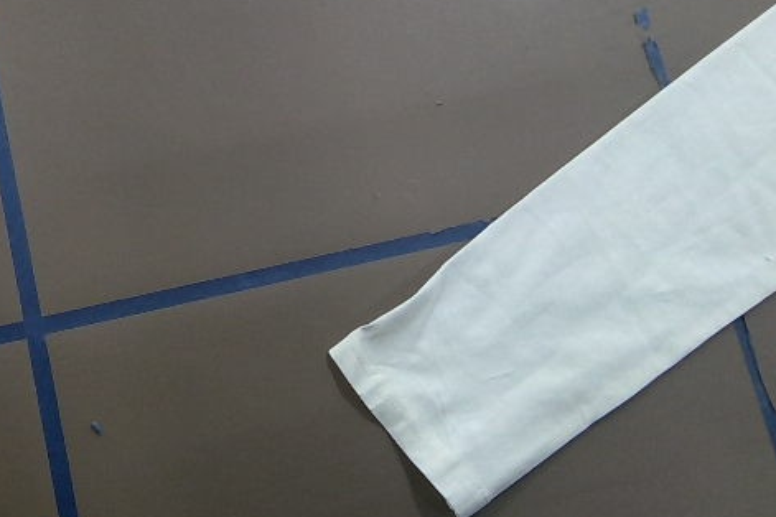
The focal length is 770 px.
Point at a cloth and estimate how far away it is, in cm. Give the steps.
Pixel: (664, 231)
Edges: (562, 168), (697, 345)
Size in pixels = √((697 - 562)² + (345 - 168)²) = 223 px
Actual size ≈ 12.9 cm
Depth = focal length × actual size / size in pixels = 770 × 12.9 / 223 = 44.5 cm
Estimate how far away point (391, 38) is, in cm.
46.7
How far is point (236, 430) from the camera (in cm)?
41.9
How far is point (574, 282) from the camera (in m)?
0.45
